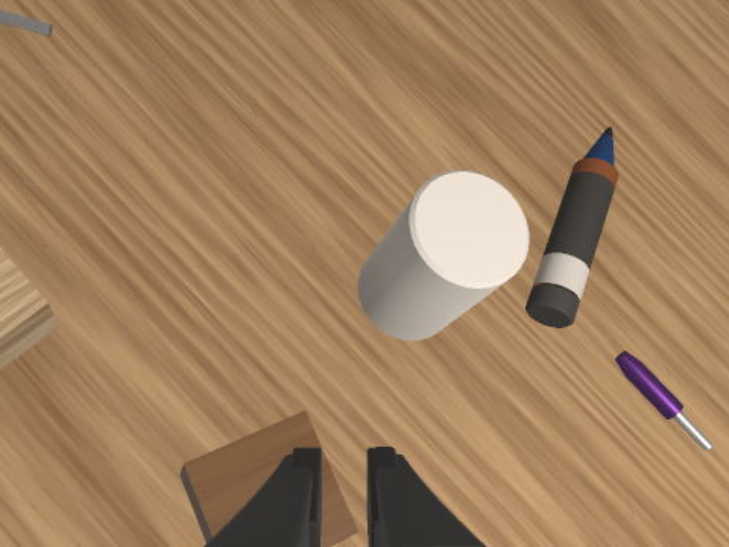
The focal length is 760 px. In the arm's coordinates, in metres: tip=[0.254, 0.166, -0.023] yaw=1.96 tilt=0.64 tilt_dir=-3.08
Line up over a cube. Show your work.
Cube: at (249, 468)
Where the gripper would land, going straight down: (297, 495)
Offset right in the image ≈ -0.013 m
Offset up in the image ≈ 0.008 m
Image right, in the arm's axes = (cos(yaw), sin(yaw)) = (cos(1.96), sin(1.96)) = (-0.379, 0.925)
Image up, in the arm's axes = (-sin(yaw), cos(yaw)) = (-0.925, -0.379)
Move = offset right * image right + offset up * image up = -0.013 * (-0.379, 0.925) + 0.008 * (-0.925, -0.379) = (-0.002, -0.015) m
New position = tip + move = (0.254, 0.166) + (-0.002, -0.015) = (0.252, 0.151) m
Distance to move = sqrt((-0.002)^2 + (-0.015)^2) = 0.015 m
Lined up already (within 0.02 m)? 0.015 < 0.02, so yes
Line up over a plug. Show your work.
Plug: at (659, 395)
Where the gripper would land, going straight down: (297, 495)
Offset right in the image ≈ 0.139 m
Offset up in the image ≈ 0.038 m
Image right, in the arm's axes = (cos(yaw), sin(yaw)) = (cos(1.96), sin(1.96)) = (-0.379, 0.925)
Image up, in the arm's axes = (-sin(yaw), cos(yaw)) = (-0.925, -0.379)
Move = offset right * image right + offset up * image up = 0.139 * (-0.379, 0.925) + 0.038 * (-0.925, -0.379) = (-0.088, 0.114) m
New position = tip + move = (0.254, 0.166) + (-0.088, 0.114) = (0.166, 0.280) m
Distance to move = sqrt((-0.088)^2 + 0.114^2) = 0.144 m
Lined up already (within 0.02 m)? 0.144 >= 0.02, so no
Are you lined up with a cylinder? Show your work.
Cylinder: at (444, 254)
Where the gripper would land, going straight down: (297, 495)
Offset right in the image ≈ 0.036 m
Offset up in the image ≈ 0.064 m
Image right, in the arm's axes = (cos(yaw), sin(yaw)) = (cos(1.96), sin(1.96)) = (-0.379, 0.925)
Image up, in the arm's axes = (-sin(yaw), cos(yaw)) = (-0.925, -0.379)
Move = offset right * image right + offset up * image up = 0.036 * (-0.379, 0.925) + 0.064 * (-0.925, -0.379) = (-0.073, 0.009) m
New position = tip + move = (0.254, 0.166) + (-0.073, 0.009) = (0.181, 0.175) m
Distance to move = sqrt((-0.073)^2 + 0.009^2) = 0.074 m
Lined up (within 0.02 m)? 0.074 >= 0.02, so no
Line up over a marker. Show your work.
Marker: at (574, 237)
Where the gripper would land, going straight down: (297, 495)
Offset right in the image ≈ 0.106 m
Offset up in the image ≈ 0.094 m
Image right, in the arm's axes = (cos(yaw), sin(yaw)) = (cos(1.96), sin(1.96)) = (-0.379, 0.925)
Image up, in the arm's axes = (-sin(yaw), cos(yaw)) = (-0.925, -0.379)
Move = offset right * image right + offset up * image up = 0.106 * (-0.379, 0.925) + 0.094 * (-0.925, -0.379) = (-0.127, 0.062) m
New position = tip + move = (0.254, 0.166) + (-0.127, 0.062) = (0.127, 0.228) m
Distance to move = sqrt((-0.127)^2 + 0.062^2) = 0.141 m
Lined up already (within 0.02 m)? 0.141 >= 0.02, so no
